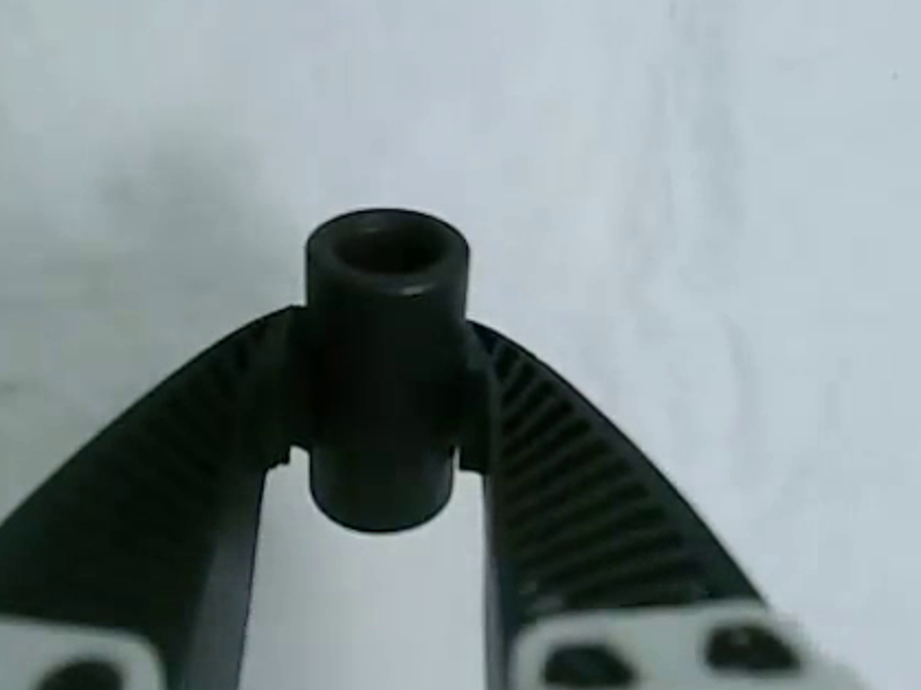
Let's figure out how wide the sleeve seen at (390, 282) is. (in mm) 22 mm
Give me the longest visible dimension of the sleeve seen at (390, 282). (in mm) 43 mm
